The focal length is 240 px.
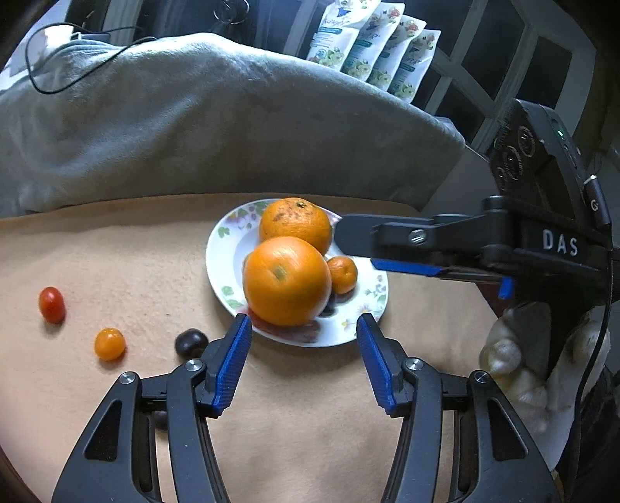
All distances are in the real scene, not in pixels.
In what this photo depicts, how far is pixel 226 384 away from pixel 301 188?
278mm

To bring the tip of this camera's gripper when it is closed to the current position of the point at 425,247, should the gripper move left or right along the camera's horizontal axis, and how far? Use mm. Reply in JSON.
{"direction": "right", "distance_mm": 44}

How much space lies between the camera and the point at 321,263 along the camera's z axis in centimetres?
15.8

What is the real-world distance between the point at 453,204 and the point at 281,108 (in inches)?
18.56

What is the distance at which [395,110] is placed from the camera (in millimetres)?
258

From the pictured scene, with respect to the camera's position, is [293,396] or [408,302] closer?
[293,396]

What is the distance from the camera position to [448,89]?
3.138ft

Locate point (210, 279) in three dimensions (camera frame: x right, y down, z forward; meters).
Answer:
(-0.075, 0.018, 0.176)

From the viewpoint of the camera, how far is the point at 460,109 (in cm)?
109.2

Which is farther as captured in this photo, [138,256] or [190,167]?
[190,167]

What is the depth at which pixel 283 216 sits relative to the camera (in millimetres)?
212

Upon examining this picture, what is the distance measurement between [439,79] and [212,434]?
1.629m

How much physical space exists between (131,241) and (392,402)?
258 mm

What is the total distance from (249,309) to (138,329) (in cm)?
9.7

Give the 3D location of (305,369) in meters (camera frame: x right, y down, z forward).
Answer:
(0.000, 0.091, 0.178)

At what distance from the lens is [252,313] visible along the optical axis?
175 millimetres

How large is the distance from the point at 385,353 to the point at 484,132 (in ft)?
6.743

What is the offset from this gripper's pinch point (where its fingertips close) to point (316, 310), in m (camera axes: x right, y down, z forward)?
(0.007, 0.001, 0.027)

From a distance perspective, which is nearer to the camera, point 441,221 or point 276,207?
point 441,221

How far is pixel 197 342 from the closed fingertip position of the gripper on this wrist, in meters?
0.083

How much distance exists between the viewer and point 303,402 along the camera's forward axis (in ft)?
0.518

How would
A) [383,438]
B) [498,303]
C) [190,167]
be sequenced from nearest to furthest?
[383,438] → [190,167] → [498,303]

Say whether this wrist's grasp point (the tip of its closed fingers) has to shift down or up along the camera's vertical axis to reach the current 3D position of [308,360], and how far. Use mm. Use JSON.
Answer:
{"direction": "down", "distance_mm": 51}

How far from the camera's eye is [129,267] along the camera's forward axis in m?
0.182

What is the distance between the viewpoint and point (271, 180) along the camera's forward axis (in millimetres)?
283

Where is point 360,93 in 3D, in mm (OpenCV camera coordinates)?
(66, -194, 229)

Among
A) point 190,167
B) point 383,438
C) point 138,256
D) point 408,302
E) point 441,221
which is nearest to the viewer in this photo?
point 441,221
